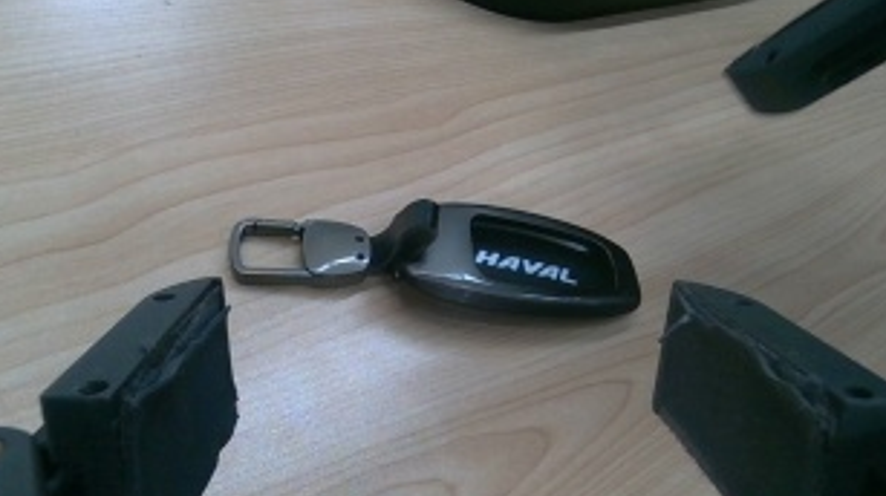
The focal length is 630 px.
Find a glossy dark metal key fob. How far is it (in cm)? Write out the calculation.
Position in the image: (489, 258)
Edge pixels: (236, 229), (634, 274)
Size in the image = √((634 − 236)² + (274 − 229)²) = 401 px
True size ≈ 13.3 cm
Distance from the camera = focal length × true size ÷ size in the image = 630 × 13.3 ÷ 401 = 20.9 cm
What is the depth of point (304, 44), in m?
0.245
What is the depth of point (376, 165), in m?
0.225
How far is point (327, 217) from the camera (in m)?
0.207
